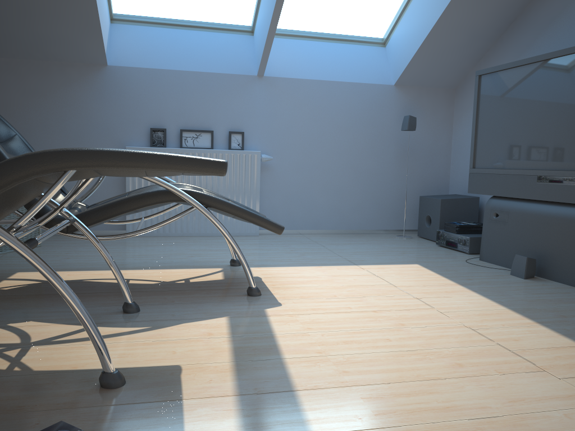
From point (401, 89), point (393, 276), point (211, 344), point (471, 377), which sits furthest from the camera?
point (401, 89)

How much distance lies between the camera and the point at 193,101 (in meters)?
4.56

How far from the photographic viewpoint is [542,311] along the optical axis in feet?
8.02

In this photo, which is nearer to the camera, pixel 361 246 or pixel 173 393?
pixel 173 393

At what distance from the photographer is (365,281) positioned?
2.97 m

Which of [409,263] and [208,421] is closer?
[208,421]

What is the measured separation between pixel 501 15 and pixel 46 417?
437cm

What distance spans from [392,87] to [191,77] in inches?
77.6

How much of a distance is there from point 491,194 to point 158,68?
9.88ft

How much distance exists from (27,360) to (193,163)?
88 centimetres

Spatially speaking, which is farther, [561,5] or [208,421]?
[561,5]

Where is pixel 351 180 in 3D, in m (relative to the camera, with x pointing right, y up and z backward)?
(0.64, 0.35, -4.99)

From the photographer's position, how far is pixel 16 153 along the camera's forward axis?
8.83 ft

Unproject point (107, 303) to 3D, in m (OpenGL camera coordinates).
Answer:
(-0.85, -0.42, -2.36)

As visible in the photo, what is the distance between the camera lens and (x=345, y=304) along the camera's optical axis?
247 cm

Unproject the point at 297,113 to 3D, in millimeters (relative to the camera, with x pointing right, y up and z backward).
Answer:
(95, 986, -4794)

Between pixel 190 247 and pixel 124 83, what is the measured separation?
5.33 ft

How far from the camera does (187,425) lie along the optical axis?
1293 millimetres

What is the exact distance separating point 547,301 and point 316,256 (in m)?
1.60

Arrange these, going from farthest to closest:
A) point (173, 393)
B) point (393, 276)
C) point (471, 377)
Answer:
1. point (393, 276)
2. point (471, 377)
3. point (173, 393)

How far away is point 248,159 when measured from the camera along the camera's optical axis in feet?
15.1

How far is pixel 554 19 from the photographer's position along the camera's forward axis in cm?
382

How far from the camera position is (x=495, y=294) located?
9.03 feet
